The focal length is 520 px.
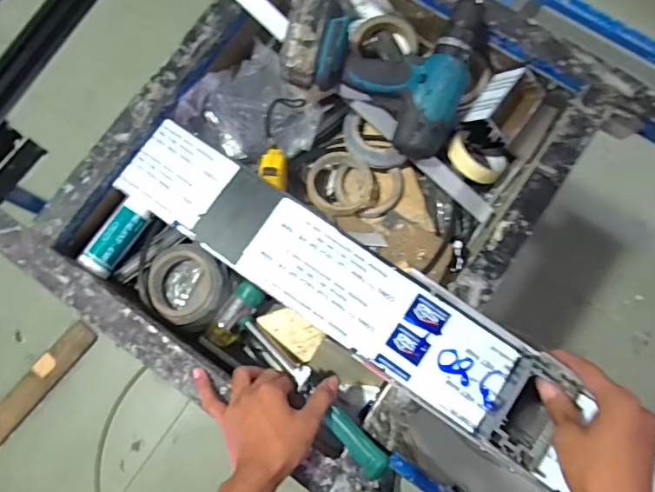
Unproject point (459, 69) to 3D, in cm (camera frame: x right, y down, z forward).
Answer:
(16.9, -22.5, 67.1)

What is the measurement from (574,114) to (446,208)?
19.9 cm

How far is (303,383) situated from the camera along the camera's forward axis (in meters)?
0.613

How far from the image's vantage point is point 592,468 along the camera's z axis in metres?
0.429

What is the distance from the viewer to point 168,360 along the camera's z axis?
62.4 cm

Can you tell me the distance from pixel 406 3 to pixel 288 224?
40.1cm

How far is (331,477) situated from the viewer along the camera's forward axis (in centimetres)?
59.1

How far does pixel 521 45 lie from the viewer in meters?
0.703

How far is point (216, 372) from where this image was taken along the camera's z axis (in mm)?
631

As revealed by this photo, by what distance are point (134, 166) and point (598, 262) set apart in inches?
47.57

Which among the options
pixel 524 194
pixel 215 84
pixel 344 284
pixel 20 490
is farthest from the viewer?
pixel 20 490

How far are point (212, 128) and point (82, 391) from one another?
95.3 cm

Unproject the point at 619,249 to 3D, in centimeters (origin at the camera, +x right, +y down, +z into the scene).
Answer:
(76.2, 0.8, 136.8)

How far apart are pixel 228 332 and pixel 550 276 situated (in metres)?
0.995

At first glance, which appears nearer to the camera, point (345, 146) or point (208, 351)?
point (208, 351)

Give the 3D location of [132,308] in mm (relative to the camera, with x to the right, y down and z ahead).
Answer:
(-240, 76, 645)

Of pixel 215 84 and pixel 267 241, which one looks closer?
pixel 267 241

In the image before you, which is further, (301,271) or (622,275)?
(622,275)

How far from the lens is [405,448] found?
4.387 ft

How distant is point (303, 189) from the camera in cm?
75.0

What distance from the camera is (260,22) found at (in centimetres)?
73.9

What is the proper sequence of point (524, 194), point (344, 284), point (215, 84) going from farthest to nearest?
point (215, 84) > point (524, 194) > point (344, 284)

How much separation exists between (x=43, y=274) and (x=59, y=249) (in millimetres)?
37
